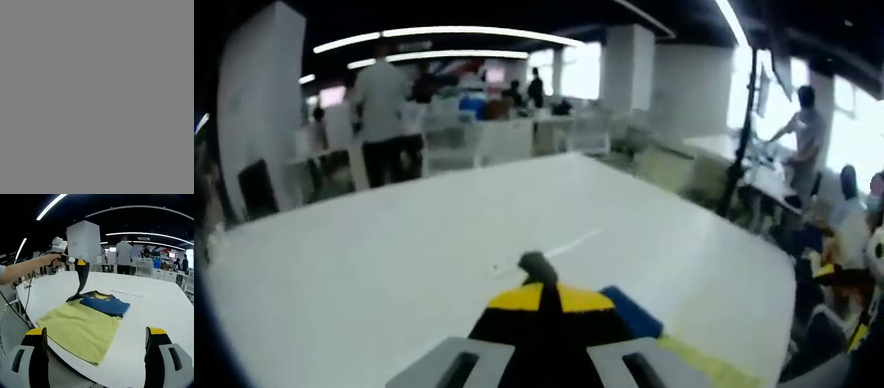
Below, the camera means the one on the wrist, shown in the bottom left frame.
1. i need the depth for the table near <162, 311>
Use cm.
36.9 centimeters.
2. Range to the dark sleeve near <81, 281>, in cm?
42.5 centimeters.
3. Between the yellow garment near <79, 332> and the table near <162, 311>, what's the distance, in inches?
17.5 inches.
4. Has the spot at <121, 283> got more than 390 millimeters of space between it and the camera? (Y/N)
Y.
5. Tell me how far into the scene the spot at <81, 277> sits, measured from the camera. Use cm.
41.8 centimeters.
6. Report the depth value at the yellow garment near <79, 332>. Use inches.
12.3 inches.
